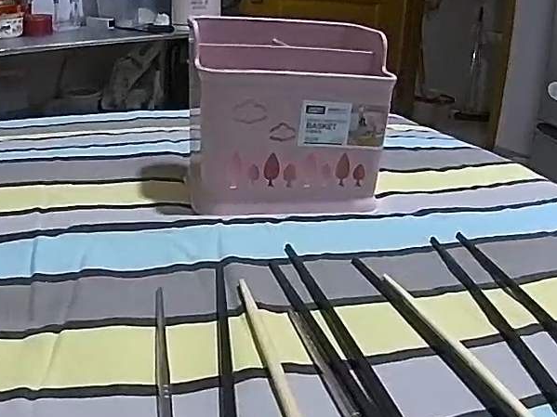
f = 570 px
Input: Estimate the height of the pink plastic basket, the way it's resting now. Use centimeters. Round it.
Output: 12 cm
